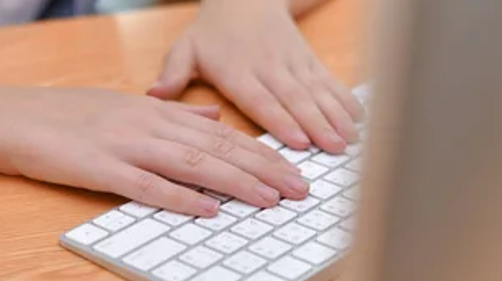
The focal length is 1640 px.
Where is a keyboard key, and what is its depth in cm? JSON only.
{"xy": [131, 239], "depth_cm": 87.2}
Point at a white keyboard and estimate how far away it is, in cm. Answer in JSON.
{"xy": [237, 242], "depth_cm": 86.0}
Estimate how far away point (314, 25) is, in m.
1.19
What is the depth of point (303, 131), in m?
0.98
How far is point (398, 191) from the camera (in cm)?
54.7
